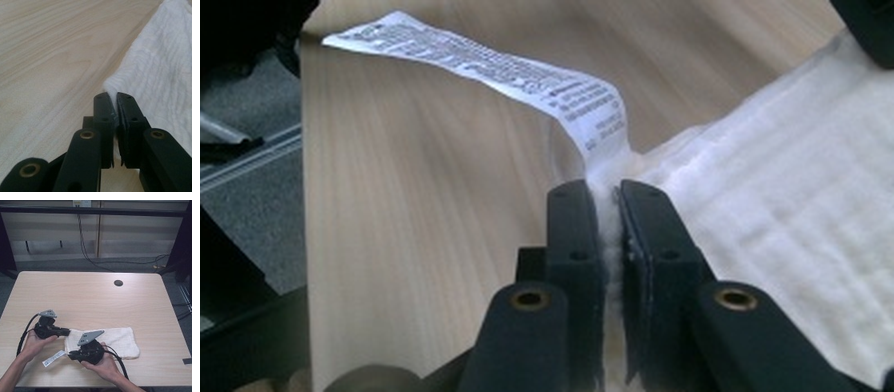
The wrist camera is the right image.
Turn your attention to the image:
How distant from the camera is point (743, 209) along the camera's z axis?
128 millimetres

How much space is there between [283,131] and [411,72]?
4.388 ft

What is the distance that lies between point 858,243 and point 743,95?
78mm

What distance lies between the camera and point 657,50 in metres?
0.194

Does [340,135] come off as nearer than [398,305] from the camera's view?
No

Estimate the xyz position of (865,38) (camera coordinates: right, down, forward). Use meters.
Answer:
(0.089, -0.044, 0.132)

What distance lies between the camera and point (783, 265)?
0.113 m

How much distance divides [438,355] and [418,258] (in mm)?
35

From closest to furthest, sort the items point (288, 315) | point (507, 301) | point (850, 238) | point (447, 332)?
point (507, 301) → point (850, 238) → point (447, 332) → point (288, 315)

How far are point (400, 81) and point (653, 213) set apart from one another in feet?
0.536

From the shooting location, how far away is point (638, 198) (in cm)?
9.9

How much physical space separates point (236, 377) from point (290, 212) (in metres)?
0.958

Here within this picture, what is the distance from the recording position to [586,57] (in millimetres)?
201

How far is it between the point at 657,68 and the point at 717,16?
0.123 ft

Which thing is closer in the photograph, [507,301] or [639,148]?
[507,301]

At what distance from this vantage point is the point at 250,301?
398 millimetres

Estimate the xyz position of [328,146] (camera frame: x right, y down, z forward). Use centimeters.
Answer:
(-9.2, -2.1, 20.6)

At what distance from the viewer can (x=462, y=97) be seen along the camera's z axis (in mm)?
204

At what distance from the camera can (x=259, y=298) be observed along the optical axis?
15.85 inches

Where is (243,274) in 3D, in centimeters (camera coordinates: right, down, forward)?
(-23.8, 6.1, 38.5)

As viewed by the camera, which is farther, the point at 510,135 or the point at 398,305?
the point at 510,135

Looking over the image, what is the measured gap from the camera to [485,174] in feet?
0.585

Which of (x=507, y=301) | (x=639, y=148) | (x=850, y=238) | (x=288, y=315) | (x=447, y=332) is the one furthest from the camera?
(x=288, y=315)
